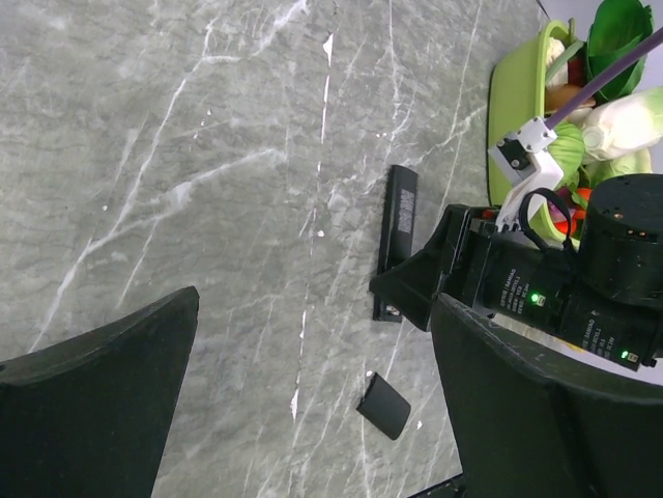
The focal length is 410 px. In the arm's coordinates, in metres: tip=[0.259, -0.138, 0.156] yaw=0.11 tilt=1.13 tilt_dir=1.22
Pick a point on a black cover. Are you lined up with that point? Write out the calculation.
Black cover: pixel (385, 409)
Where the gripper would land if lowered straight down: (162, 288)
Gap right in the image ≈ 0.213 m
Gap up in the image ≈ -0.118 m
Image right, in the arm's axes = (cos(yaw), sin(yaw)) = (cos(0.11), sin(0.11)) = (0.994, 0.110)
Image up, in the arm's axes = (-sin(yaw), cos(yaw)) = (-0.110, 0.994)
Move = gap right × image right + gap up × image up = 0.213 × (0.994, 0.110) + (-0.118) × (-0.110, 0.994) = (0.225, -0.094) m
Goal = tip + move = (0.259, -0.138) + (0.225, -0.094) = (0.484, -0.232) m
Distance to move = √(0.225² + (-0.094)²) = 0.244 m
Lined up (within 0.02 m)? 0.244 ≥ 0.02, so no
